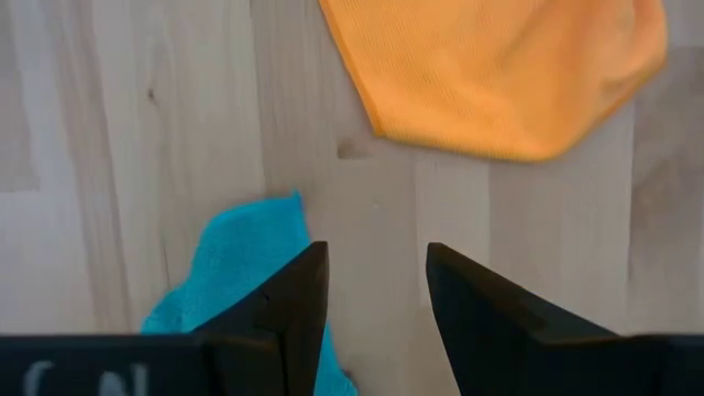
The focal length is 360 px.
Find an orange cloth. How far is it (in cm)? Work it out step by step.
Location: (496, 66)
Opposite edges: (352, 80), (645, 80)
Apparent size = 645 - 352 = 293 px
Physical size ≈ 18.0 cm
Distance = focal length * physical size / apparent size = 360 * 18.0 / 293 = 22.1 cm
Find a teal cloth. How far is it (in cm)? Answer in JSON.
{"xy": [238, 270], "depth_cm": 21.2}
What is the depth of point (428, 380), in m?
0.240
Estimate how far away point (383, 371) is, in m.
0.238
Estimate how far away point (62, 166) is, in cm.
21.9
